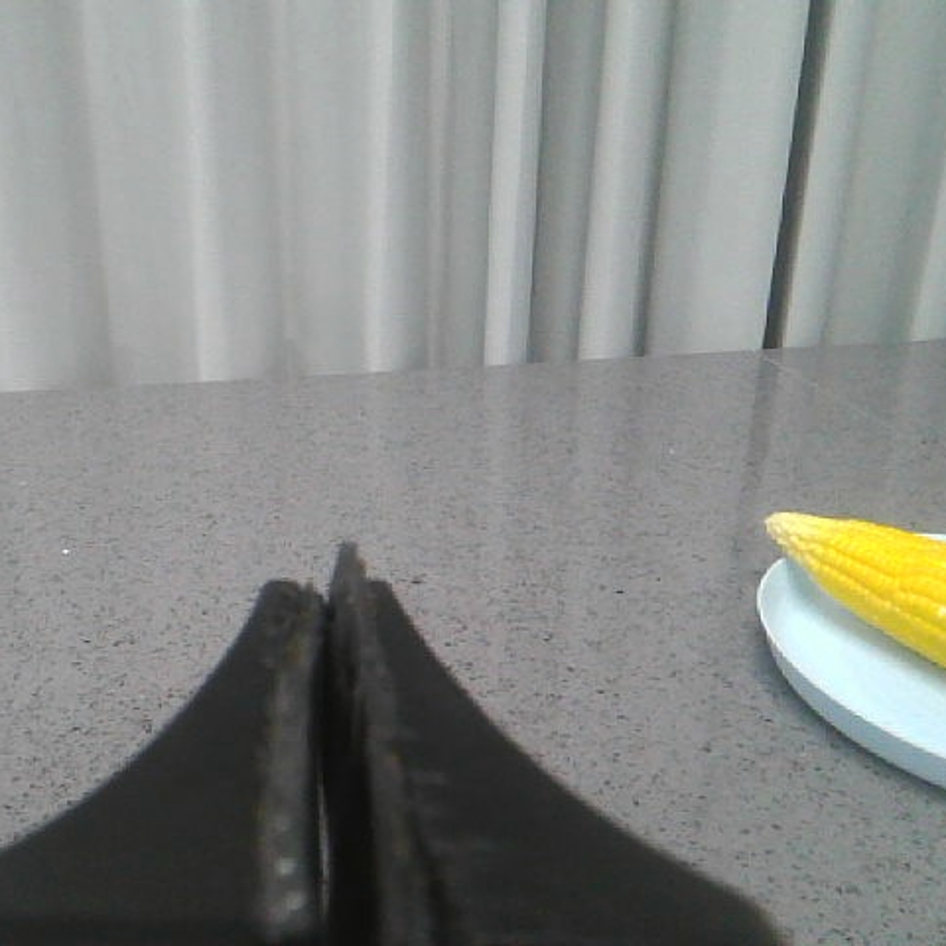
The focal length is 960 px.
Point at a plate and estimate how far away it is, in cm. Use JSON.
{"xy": [883, 694], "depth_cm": 38.2}
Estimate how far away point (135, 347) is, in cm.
79.6
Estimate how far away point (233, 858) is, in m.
0.062
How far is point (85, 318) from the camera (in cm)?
78.0
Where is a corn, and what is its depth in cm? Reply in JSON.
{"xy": [895, 576], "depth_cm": 39.5}
